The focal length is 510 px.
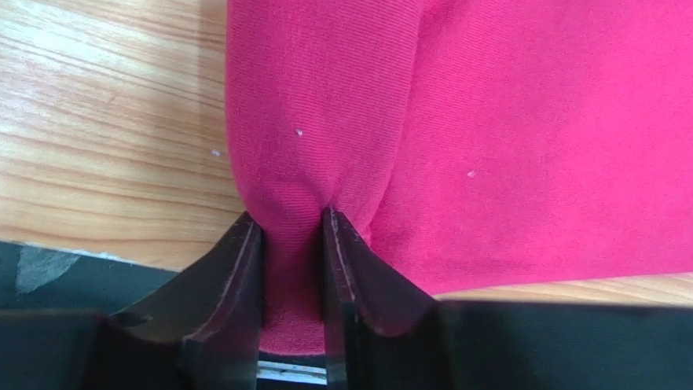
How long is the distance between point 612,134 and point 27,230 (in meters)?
0.19

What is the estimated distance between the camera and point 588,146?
185mm

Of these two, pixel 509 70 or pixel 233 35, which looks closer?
pixel 233 35

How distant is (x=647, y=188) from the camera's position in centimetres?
20.1

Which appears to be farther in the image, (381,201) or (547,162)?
(547,162)

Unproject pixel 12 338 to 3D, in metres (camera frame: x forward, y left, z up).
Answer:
(0.032, 0.022, -0.010)

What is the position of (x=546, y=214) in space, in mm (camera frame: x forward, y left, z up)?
(186, -69, -6)

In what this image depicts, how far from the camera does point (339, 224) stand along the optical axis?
5.11 inches

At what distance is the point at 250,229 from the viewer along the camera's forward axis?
0.415 ft

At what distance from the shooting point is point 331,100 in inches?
5.18

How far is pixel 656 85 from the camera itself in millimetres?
186

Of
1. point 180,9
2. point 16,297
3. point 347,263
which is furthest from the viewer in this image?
point 16,297

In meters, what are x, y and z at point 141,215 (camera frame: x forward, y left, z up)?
(0.140, 0.059, -0.006)

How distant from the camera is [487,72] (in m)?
0.16

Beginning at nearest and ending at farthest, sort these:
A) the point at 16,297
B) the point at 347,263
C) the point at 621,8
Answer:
the point at 347,263, the point at 16,297, the point at 621,8

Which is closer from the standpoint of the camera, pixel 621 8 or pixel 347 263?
pixel 347 263

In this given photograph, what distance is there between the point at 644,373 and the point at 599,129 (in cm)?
16.8

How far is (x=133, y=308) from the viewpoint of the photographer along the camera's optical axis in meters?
0.08

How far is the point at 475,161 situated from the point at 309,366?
9.0cm

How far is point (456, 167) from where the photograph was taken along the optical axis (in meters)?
0.17

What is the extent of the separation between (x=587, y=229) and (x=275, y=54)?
135 millimetres

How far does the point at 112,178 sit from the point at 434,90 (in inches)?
3.83

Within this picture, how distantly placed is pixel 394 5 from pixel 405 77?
0.02m
